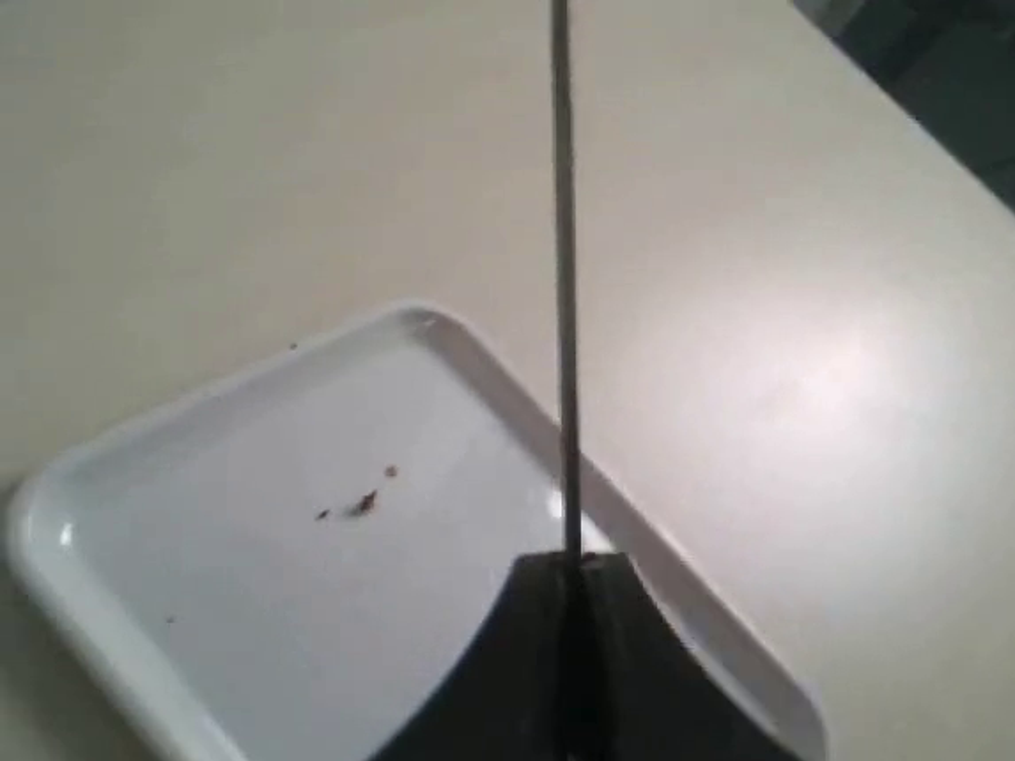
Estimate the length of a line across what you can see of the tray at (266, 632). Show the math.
Physical size ≈ 18.9 cm
Edge pixels: (110, 691), (500, 368)
Size in pixels = √((500 − 110)² + (691 − 368)²) = 506 px
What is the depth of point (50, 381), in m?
0.292
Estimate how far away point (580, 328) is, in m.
0.427
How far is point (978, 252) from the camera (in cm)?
68.5
